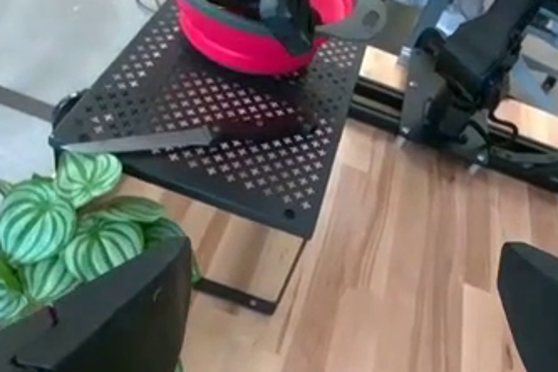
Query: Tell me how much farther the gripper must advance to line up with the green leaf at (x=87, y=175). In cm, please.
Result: approximately 27.6 centimetres
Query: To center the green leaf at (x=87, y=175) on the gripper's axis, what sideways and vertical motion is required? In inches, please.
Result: left 6.6 inches, then down 3.0 inches
